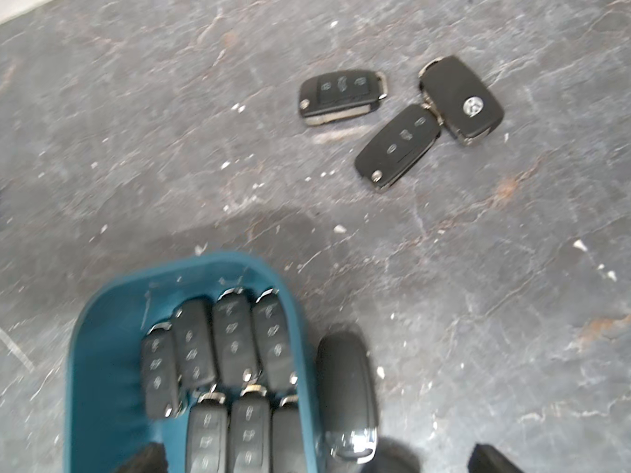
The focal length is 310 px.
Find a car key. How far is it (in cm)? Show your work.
Position in the image: (458, 96)
Opposite edges: (430, 62), (488, 133)
Size in pixels = sqrt((488 - 430)^2 + (133 - 62)^2) = 92 px
Actual size: about 6.8 cm
Distance from the camera = focal length * actual size / size in pixels = 310 * 6.8 / 92 = 22.9 cm
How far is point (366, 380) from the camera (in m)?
0.21
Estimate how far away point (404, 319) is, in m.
0.23
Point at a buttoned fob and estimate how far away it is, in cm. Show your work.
Position in the image: (343, 94)
Opposite edges: (298, 104), (386, 85)
Size in pixels = sqrt((386 - 298)^2 + (104 - 85)^2) = 90 px
Actual size: about 7.0 cm
Distance from the camera = focal length * actual size / size in pixels = 310 * 7.0 / 90 = 24.1 cm
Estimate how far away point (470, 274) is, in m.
0.22
